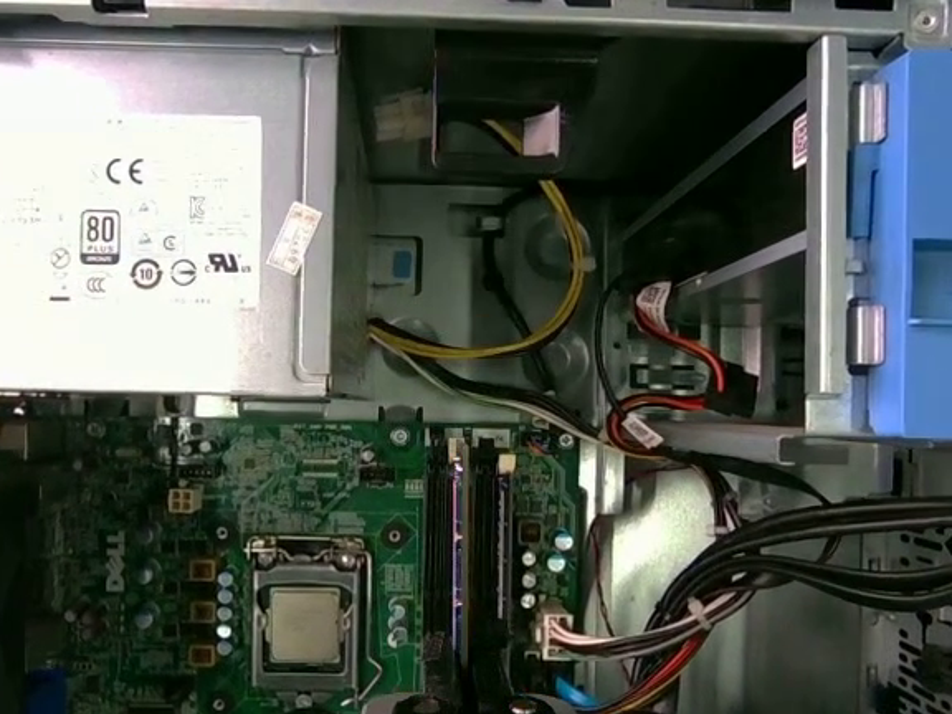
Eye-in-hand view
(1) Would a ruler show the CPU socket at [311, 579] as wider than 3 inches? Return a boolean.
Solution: false
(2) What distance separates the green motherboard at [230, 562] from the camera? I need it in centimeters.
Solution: approximately 28.3 centimeters
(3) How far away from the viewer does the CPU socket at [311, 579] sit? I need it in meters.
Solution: approximately 0.279 meters
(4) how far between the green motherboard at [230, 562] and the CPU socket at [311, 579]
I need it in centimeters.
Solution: approximately 3.7 centimeters
